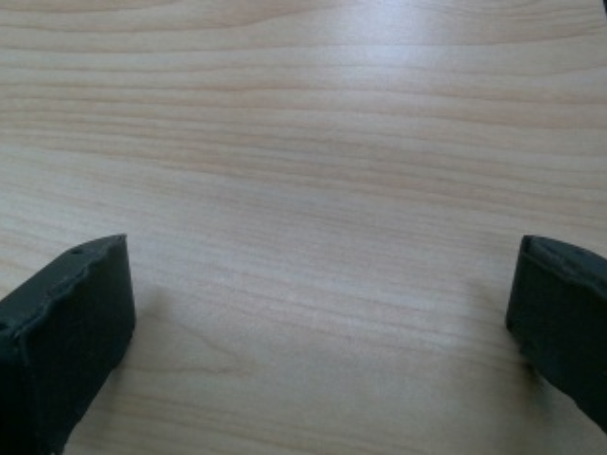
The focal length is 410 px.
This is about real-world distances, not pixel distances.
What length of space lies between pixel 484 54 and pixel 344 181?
0.241 ft

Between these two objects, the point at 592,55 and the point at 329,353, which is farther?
the point at 592,55

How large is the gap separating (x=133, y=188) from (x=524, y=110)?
0.12 m

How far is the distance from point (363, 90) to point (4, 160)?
0.11 metres

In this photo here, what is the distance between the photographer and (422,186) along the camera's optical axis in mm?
118

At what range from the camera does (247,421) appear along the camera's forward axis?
3.49 inches

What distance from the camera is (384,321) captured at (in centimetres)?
10.0

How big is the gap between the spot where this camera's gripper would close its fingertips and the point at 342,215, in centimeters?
1.2

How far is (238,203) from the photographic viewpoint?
0.371 ft

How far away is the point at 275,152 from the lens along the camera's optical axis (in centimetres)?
12.1

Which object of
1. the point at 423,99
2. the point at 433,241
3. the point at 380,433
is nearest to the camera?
the point at 380,433

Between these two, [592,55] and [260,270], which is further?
[592,55]

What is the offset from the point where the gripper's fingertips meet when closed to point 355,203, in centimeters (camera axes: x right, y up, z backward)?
(1.0, 1.3, -0.2)

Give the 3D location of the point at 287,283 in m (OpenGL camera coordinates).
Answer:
(-0.004, -0.014, -0.103)

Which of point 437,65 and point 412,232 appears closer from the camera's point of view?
point 412,232

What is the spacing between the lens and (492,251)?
0.11m

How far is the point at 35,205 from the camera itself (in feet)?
0.36

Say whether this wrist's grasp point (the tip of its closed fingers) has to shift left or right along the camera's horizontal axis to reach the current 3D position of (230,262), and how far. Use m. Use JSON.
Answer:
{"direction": "left", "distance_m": 0.023}

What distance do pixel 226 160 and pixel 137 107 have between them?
0.04 m

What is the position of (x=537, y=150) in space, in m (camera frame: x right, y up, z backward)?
(0.070, 0.023, -0.125)

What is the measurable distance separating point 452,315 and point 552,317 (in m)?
0.03

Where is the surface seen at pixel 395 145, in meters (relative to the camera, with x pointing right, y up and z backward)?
(0.027, 0.025, -0.124)

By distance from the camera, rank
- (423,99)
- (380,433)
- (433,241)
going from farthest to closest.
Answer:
(423,99) → (433,241) → (380,433)

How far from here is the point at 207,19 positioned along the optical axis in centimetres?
14.7

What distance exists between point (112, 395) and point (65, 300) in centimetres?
3.9

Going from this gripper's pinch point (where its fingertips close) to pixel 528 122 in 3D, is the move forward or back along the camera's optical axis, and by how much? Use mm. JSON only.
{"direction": "forward", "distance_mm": 18}

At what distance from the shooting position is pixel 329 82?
0.443ft
